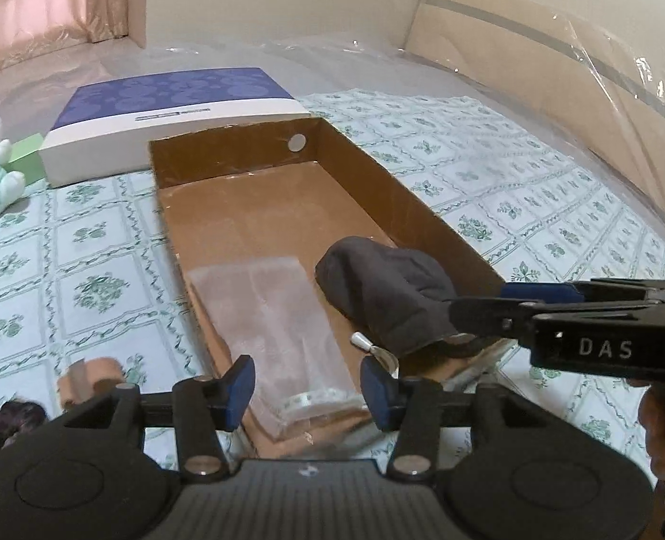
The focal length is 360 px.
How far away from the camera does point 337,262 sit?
0.928 ft

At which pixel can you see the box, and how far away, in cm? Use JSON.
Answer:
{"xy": [413, 203], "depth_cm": 32.2}

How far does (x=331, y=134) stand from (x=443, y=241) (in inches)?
7.96

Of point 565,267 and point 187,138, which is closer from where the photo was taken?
point 187,138

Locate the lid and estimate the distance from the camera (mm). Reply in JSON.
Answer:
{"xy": [175, 113], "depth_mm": 390}

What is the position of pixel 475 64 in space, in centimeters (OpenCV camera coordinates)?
(63.6, -89.1, 127.4)

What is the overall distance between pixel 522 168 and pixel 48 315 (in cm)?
77.8

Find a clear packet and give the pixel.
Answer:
(270,317)

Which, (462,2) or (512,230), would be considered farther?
(462,2)

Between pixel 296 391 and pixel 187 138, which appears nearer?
pixel 296 391

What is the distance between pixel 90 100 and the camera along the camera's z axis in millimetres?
409

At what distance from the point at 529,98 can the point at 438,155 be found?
994 millimetres

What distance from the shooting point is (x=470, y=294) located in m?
0.283

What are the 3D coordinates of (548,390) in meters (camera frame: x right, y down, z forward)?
(0.195, 0.106, 0.263)

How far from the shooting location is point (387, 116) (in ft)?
2.069

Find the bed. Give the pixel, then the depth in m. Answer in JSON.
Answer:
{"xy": [80, 270], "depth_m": 0.267}

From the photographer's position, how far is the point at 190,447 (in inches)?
2.51

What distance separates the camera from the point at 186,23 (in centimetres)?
93.7

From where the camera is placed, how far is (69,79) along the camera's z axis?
657mm

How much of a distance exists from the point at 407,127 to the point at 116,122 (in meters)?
0.480

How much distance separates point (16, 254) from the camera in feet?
0.852
